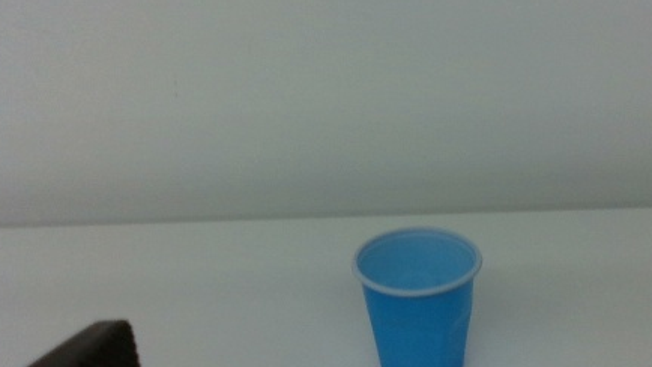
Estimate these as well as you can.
> Which is the more distant of pixel (473, 121) and pixel (3, 337)?
pixel (473, 121)
> What distance is the cup seen at (416, 307) from the camera at (m)?
0.340 metres
> Compute the depth of pixel (646, 188) in camera coordinates. Use m.
0.618 metres
> I want to know how far pixel (467, 361) is from the camera. Use m.
0.397 metres
> Which is further into the scene, pixel (293, 340) or pixel (227, 87)?
pixel (227, 87)
> In this photo, does pixel (421, 50) lie less than 0.26 metres from the point the shot was taken from? (yes/no)
no
> Measure the straight-line distance from the cup seen at (416, 307) to pixel (473, 121). Use m.
0.310 metres
